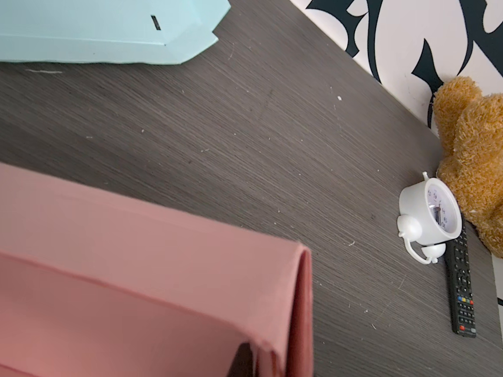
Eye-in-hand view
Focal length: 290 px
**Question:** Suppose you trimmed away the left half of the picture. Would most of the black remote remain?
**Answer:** Yes.

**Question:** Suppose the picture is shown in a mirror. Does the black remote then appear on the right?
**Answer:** No.

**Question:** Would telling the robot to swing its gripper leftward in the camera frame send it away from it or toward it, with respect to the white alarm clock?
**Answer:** Away from it.

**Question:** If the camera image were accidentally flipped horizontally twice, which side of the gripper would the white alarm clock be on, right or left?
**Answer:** Right.

